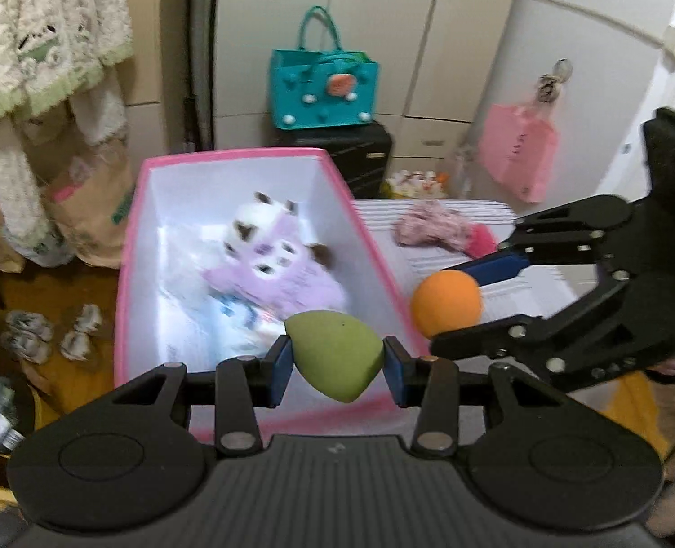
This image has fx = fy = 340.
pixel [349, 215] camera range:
31 cm
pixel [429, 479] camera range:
5 cm
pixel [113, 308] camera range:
96 cm
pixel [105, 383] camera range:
80 cm
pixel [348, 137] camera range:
90 cm
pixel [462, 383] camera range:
9 cm
